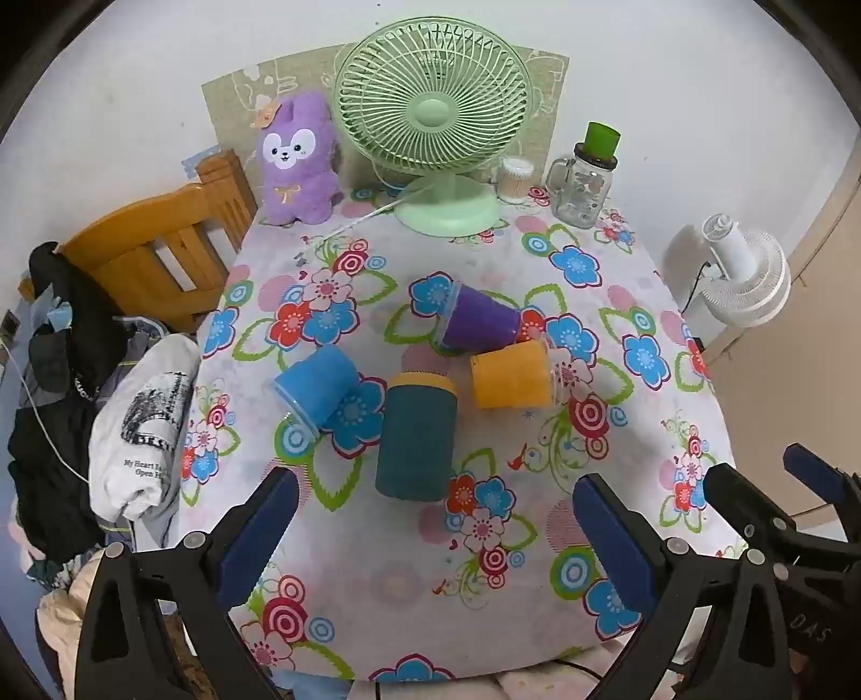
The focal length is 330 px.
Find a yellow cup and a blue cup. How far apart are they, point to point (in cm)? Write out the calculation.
Yellow cup: at (509, 377), depth ≈ 30.6 cm
Blue cup: at (315, 385), depth ≈ 29.5 cm
Offset across the image ≈ 18.2 cm
Depth offset = 30.6 − 29.5 = 1.1 cm
Straight-line distance = √(offset across the image² + depth offset²) = √(18.2² + 1.1²) = 18.2 cm
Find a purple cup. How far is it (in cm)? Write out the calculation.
Position in the image: (473, 322)
Opposite edges: (467, 351), (490, 297)
Size in the image = √((490 − 467)² + (351 − 297)²) = 59 px
True size ≈ 6.3 cm
Distance from the camera = focal length × true size / size in the image = 330 × 6.3 / 59 = 35.2 cm
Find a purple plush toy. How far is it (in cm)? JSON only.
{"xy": [297, 134], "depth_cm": 37.3}
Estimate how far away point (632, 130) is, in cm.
42.7
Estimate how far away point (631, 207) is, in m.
0.605
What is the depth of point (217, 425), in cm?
32.9
